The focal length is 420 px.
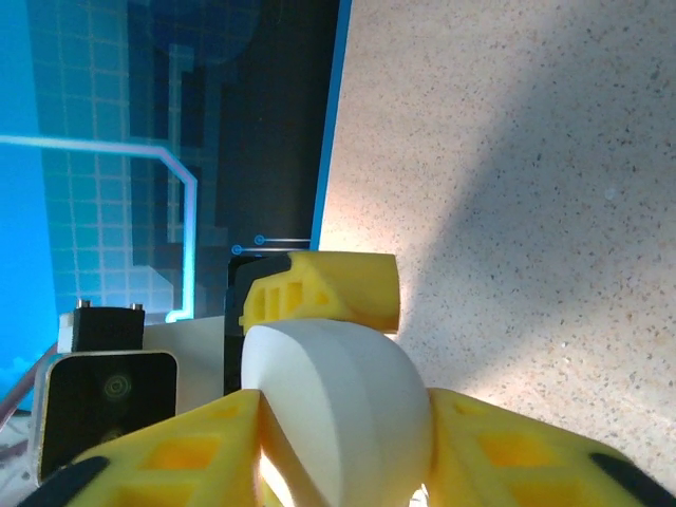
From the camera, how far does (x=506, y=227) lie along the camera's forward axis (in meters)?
0.345

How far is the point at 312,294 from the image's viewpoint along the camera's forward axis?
0.113 m

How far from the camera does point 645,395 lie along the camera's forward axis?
248 mm

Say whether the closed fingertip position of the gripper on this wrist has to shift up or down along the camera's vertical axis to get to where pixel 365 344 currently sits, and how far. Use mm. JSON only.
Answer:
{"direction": "up", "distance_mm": 17}

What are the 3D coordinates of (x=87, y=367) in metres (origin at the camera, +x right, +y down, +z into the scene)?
(-0.082, 0.036, 0.133)

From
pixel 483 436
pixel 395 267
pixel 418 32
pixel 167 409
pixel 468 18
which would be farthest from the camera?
pixel 418 32

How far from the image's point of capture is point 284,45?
647mm

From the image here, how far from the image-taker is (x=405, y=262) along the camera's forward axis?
0.480 metres

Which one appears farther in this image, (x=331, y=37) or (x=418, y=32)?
(x=331, y=37)

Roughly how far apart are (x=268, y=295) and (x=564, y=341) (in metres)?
0.252

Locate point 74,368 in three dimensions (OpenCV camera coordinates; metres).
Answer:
(-0.085, 0.035, 0.131)

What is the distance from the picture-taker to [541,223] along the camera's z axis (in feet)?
1.031

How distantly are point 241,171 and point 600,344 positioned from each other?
1.871 feet

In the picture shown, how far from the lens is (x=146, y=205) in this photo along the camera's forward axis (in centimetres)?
64.4

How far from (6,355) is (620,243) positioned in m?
0.807

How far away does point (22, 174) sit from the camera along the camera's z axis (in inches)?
22.28

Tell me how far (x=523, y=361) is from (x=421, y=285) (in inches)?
5.66

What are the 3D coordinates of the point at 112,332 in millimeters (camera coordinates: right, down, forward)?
(-83, 27, 150)

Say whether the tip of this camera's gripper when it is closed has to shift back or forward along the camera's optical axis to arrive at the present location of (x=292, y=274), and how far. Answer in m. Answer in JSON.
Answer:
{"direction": "forward", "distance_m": 0.028}

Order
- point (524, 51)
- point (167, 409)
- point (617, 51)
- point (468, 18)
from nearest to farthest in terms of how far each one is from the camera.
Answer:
1. point (167, 409)
2. point (617, 51)
3. point (524, 51)
4. point (468, 18)

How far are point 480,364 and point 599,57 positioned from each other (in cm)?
25.5

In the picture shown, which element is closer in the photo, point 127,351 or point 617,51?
point 127,351

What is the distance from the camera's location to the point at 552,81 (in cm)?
30.4

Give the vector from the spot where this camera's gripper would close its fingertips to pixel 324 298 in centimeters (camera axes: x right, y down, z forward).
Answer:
(-0.5, -2.4, 1.6)

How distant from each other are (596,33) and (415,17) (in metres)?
0.234

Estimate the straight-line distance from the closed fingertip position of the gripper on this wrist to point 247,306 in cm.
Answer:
6.2

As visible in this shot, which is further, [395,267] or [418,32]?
[418,32]
